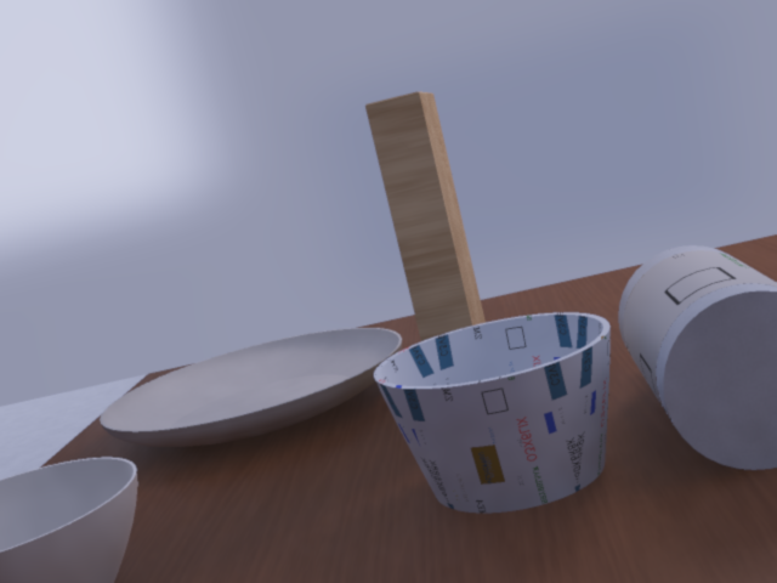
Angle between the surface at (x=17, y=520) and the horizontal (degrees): 64
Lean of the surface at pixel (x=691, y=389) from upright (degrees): 0
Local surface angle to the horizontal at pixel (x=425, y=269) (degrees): 90
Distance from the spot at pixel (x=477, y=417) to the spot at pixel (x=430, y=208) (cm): 15
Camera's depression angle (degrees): 9
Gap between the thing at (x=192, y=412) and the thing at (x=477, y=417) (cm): 11
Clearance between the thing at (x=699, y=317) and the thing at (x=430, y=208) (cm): 7
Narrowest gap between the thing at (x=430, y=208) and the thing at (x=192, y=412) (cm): 3
